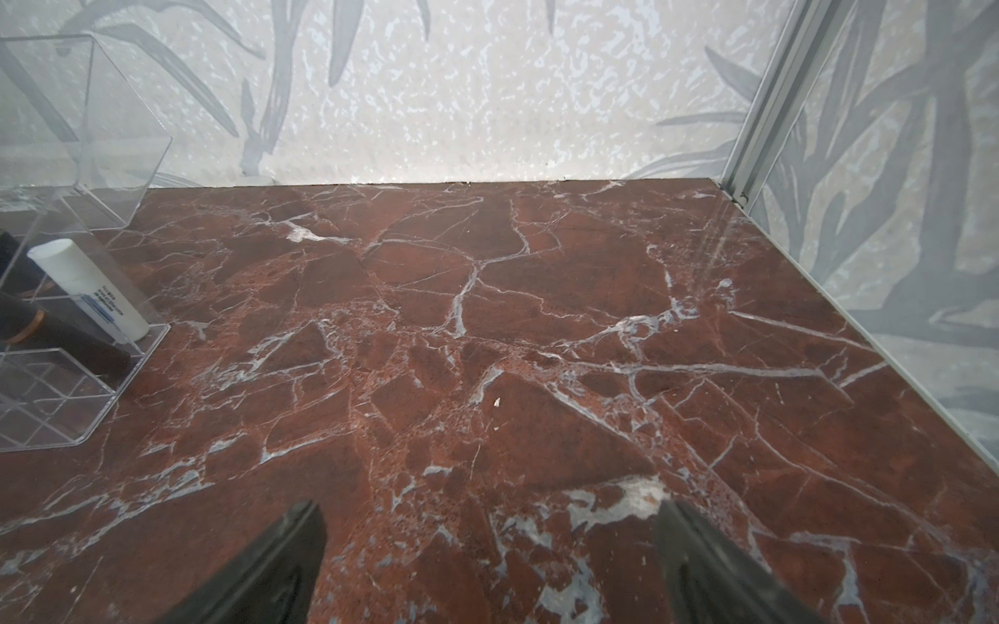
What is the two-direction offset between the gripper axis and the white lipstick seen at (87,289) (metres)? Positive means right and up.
-0.244, +0.005
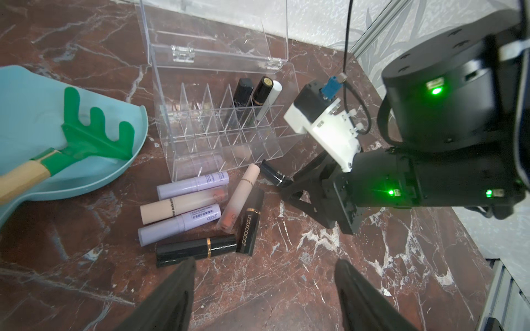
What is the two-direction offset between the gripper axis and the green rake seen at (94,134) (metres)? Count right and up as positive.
-0.177, +0.027
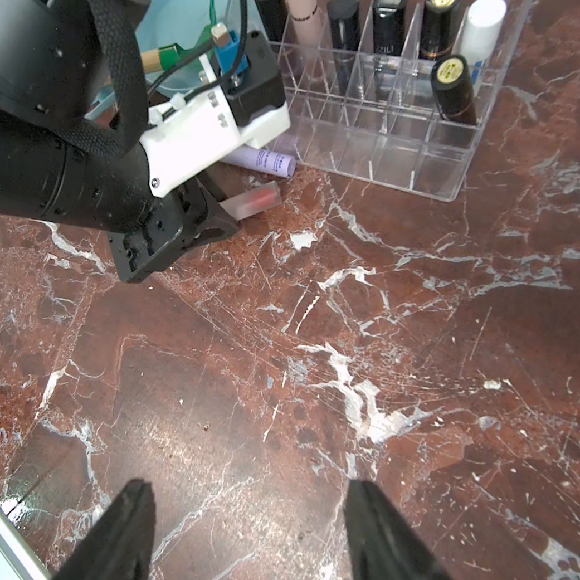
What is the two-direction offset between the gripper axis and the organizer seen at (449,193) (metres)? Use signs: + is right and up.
+0.143, +0.020
